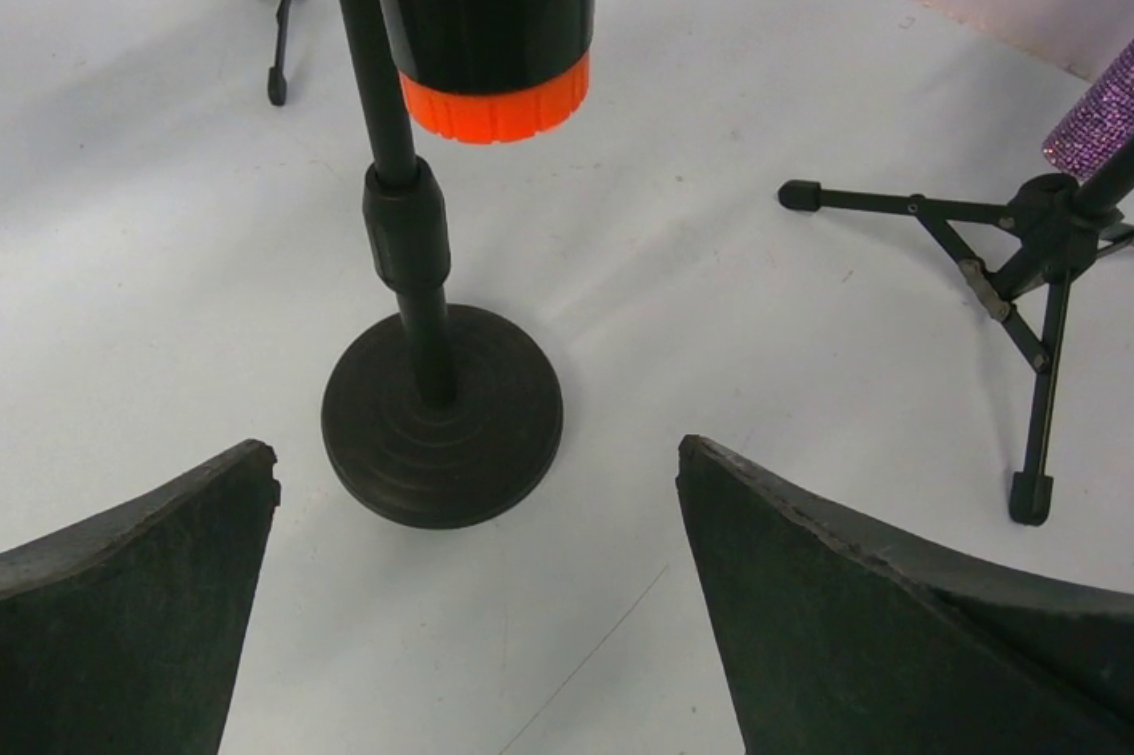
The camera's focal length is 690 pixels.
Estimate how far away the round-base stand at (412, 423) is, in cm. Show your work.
Real span ~ 10.8 cm
Edges: (324, 440), (560, 397)
Span in pixels = sqrt((560 - 324)**2 + (440 - 397)**2) = 240 px
Distance = focal length * real span / span in pixels = 690 * 10.8 / 240 = 31.1 cm
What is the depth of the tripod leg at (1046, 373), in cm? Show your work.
Real span ~ 10.1 cm
Edges: (1026, 523), (1059, 283)
Span in pixels = sqrt((1059 - 1026)**2 + (523 - 283)**2) = 242 px
Distance = focal length * real span / span in pixels = 690 * 10.1 / 242 = 28.8 cm
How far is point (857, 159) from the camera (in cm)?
39.7
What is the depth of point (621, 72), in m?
0.445
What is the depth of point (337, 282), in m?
0.367
